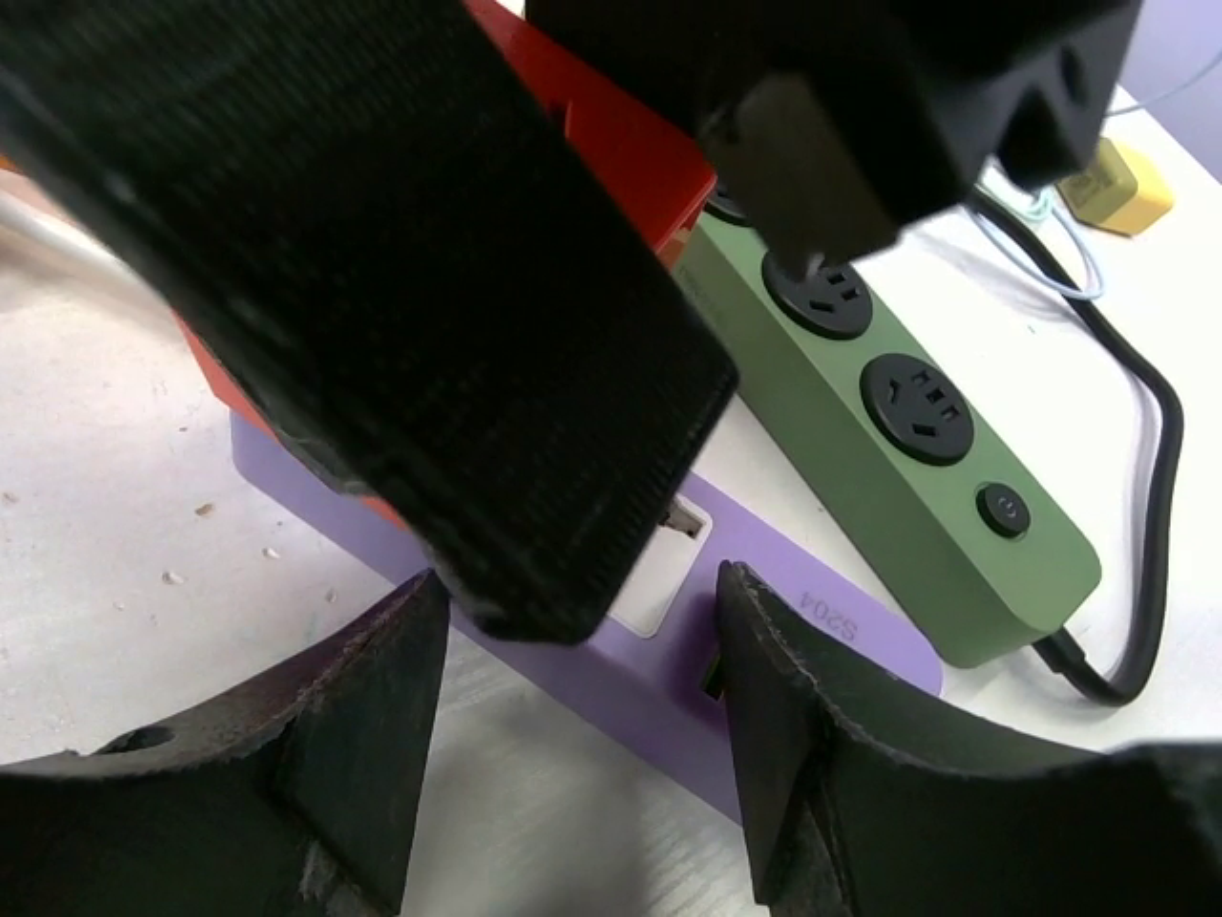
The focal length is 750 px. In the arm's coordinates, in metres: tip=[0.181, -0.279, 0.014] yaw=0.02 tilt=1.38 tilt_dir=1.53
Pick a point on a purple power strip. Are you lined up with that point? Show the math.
Purple power strip: pixel (634, 686)
Spot straight below the gripper: (554, 623)
Gap right in the image ≈ 0.010 m
Gap up in the image ≈ -0.019 m
Image right, in the arm's axes = (cos(yaw), sin(yaw)) = (cos(0.02), sin(0.02)) = (1.000, 0.020)
Image up, in the arm's axes = (-sin(yaw), cos(yaw)) = (-0.020, 1.000)
Move = gap right · image right + gap up · image up = 0.010 · (1.000, 0.020) + (-0.019) · (-0.020, 1.000) = (0.010, -0.019) m
Target = tip + move = (0.181, -0.279) + (0.010, -0.019) = (0.191, -0.298) m
Distance to move = √(0.010² + (-0.019)²) = 0.021 m
Lined up (within 0.02 m)? 0.021 ≥ 0.02, so no
